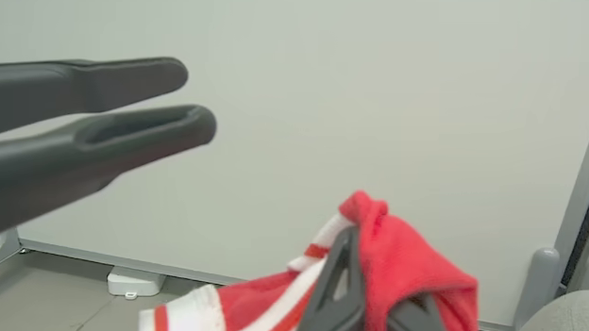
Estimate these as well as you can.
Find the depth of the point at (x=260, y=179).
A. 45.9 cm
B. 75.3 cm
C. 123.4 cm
B
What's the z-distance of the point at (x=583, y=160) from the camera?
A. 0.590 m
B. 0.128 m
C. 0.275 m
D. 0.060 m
A
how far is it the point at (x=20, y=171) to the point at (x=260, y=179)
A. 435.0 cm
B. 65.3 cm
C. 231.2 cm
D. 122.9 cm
B
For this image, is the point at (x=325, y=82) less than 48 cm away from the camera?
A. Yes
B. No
B
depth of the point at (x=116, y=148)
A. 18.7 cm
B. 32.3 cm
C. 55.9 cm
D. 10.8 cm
D
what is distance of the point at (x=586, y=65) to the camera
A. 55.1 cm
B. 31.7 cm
A
